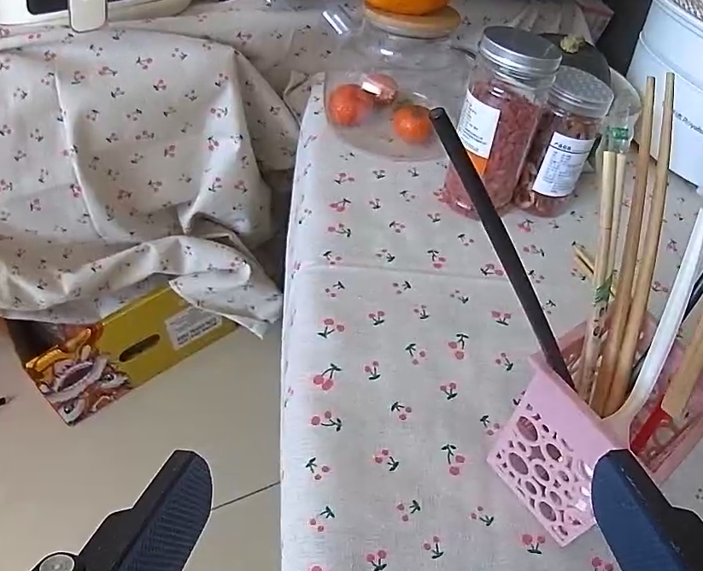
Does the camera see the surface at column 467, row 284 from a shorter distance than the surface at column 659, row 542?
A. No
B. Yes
A
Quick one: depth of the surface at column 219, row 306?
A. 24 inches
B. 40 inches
A
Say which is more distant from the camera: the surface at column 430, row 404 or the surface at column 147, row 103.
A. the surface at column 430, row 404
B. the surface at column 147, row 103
B
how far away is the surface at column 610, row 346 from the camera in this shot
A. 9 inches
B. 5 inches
A
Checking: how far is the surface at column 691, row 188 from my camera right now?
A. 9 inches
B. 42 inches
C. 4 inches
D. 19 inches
D
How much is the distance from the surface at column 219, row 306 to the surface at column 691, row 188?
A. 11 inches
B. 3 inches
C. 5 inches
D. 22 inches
D
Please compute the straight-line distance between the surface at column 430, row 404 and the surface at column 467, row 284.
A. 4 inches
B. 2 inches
A
